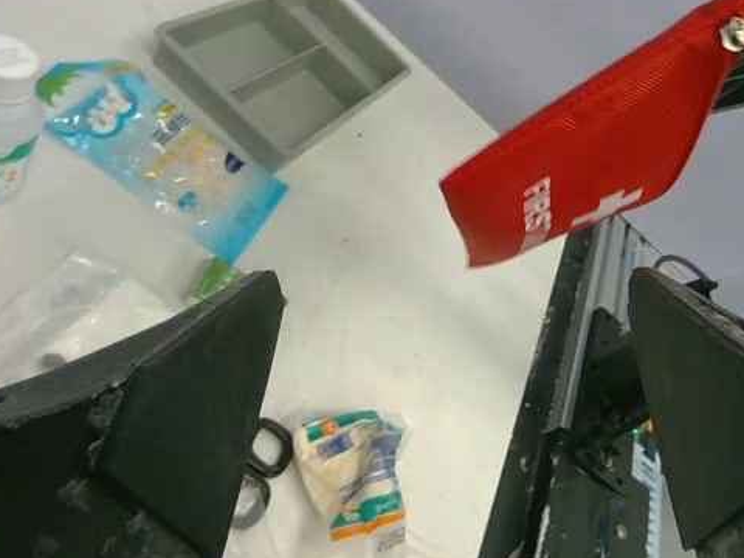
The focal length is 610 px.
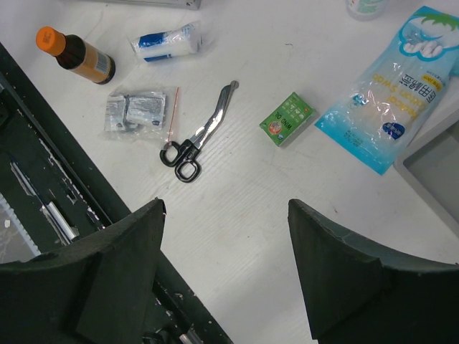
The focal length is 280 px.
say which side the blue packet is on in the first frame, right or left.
left

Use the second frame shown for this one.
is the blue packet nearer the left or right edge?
right

